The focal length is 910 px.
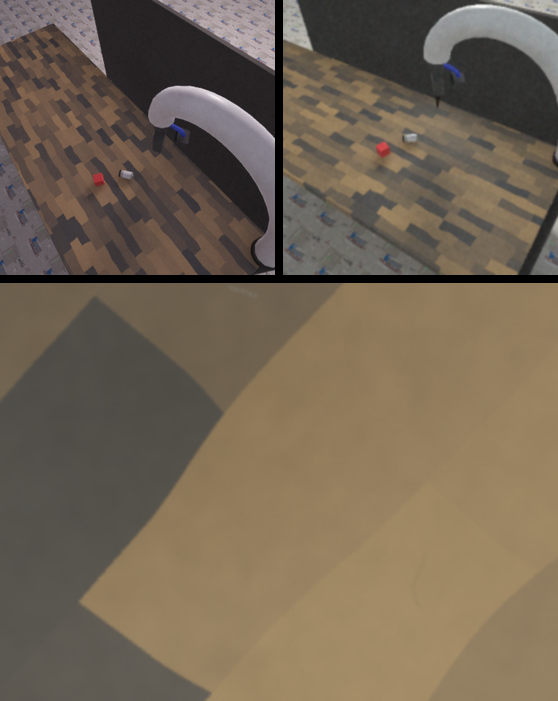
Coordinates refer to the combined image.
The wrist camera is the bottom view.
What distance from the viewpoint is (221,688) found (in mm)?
159

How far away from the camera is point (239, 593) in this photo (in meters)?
0.154

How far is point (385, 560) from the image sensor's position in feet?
0.509

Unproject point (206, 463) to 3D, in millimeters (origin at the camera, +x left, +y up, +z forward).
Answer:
(12, 5, 146)

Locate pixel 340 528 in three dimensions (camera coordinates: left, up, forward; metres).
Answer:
(-0.010, -0.006, 0.152)

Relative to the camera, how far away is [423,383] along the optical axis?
147 mm

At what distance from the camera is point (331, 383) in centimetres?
14.5

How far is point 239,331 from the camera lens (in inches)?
5.53

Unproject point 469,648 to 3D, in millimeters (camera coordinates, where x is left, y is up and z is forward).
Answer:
(-32, -27, 162)

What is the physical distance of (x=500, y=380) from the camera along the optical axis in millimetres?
148

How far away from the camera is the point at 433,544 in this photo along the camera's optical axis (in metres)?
0.155

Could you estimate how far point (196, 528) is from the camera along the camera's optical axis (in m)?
0.149
